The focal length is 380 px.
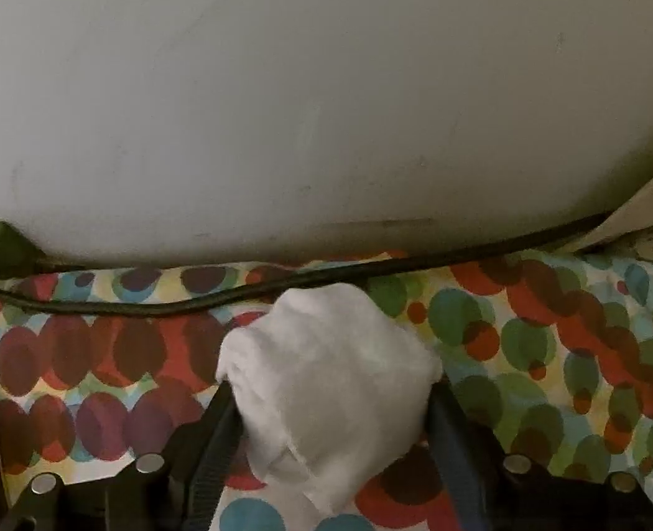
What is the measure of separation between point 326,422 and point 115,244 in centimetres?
11.9

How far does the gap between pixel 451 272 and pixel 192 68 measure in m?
0.12

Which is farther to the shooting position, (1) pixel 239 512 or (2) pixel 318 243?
(2) pixel 318 243

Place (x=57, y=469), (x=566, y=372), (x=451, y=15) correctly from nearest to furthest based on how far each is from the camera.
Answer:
(x=451, y=15), (x=57, y=469), (x=566, y=372)

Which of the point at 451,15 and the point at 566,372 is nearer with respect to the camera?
the point at 451,15

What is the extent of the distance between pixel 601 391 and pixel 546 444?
1.58 inches

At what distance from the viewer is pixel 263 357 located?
0.331 ft

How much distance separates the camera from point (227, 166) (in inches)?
4.67

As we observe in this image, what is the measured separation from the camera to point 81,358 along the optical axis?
0.13 m

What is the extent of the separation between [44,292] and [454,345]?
18.4 centimetres

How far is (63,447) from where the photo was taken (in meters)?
0.12

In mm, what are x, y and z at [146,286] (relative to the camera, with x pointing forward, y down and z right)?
(148, 8, -76)

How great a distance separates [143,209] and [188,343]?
0.05m

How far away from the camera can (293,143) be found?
0.11 m

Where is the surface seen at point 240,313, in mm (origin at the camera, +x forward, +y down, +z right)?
(144, 18, -33)

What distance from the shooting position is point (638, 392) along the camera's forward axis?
0.437 ft

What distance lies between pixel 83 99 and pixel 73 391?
0.11 m

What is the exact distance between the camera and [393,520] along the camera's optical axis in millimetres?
115

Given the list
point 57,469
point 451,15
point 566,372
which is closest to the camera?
point 451,15

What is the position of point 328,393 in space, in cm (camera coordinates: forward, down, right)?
(9.8, 3.4, 0.0)

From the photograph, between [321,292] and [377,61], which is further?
[321,292]

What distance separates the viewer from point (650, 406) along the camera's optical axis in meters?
0.13

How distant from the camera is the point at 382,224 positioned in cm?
15.0
